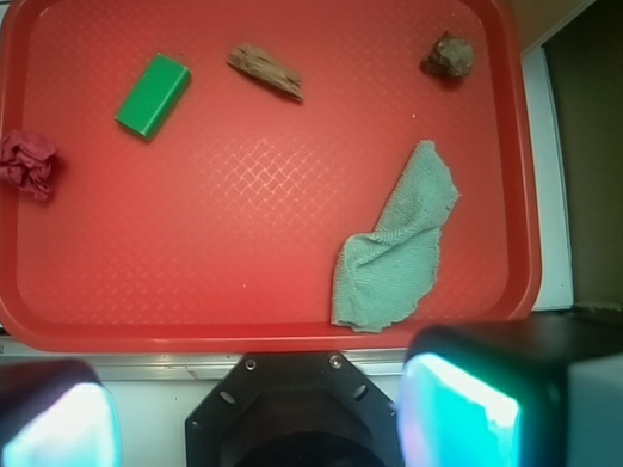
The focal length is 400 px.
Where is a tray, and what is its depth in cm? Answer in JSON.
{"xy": [189, 241], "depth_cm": 29.1}
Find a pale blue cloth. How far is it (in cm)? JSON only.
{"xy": [387, 265], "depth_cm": 28.1}
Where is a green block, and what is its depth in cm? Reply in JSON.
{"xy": [165, 80], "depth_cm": 28.9}
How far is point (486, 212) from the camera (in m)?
0.295
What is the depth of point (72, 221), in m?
0.291
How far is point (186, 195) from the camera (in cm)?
29.4
